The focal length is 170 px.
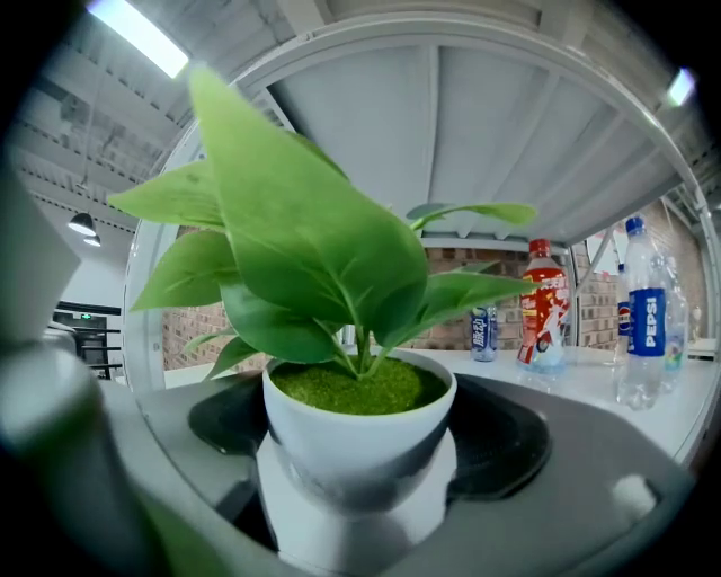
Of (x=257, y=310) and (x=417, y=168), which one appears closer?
(x=257, y=310)

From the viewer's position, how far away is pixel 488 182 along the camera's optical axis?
0.962ft

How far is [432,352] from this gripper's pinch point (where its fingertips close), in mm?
541

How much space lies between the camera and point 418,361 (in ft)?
0.313

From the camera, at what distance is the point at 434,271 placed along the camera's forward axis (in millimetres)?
623

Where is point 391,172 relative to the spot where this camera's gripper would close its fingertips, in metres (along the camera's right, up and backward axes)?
(0.068, 0.298, -0.212)

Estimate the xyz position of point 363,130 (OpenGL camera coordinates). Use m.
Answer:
(0.001, 0.260, -0.220)

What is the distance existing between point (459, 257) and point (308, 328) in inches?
26.81

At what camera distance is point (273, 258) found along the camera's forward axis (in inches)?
2.10

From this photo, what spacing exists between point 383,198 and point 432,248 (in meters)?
0.323

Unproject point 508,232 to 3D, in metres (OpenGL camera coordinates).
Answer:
(0.524, 0.201, -0.485)

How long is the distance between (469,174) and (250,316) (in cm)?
43.4

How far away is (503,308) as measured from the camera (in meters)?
0.540

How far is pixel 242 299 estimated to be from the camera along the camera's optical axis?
6.5cm

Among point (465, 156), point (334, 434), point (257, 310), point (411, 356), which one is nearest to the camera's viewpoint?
point (334, 434)

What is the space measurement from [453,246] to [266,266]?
2.163 ft

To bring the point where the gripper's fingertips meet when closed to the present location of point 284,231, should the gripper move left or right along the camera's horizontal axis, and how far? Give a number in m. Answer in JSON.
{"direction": "left", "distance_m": 0.018}

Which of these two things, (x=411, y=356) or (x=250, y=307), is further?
(x=411, y=356)

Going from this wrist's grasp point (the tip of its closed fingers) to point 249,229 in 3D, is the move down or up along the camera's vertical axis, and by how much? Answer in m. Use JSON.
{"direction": "up", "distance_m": 0.072}

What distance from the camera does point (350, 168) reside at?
31.1cm

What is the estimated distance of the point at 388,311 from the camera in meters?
0.071

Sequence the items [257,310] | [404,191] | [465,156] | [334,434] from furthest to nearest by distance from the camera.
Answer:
1. [404,191]
2. [465,156]
3. [257,310]
4. [334,434]

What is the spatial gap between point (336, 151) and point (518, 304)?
2.518 feet

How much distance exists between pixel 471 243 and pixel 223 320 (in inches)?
52.05

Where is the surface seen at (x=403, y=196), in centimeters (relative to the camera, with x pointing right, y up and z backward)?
(10.4, 23.2, -39.4)

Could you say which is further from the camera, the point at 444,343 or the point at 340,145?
the point at 444,343

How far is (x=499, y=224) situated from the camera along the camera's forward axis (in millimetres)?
456
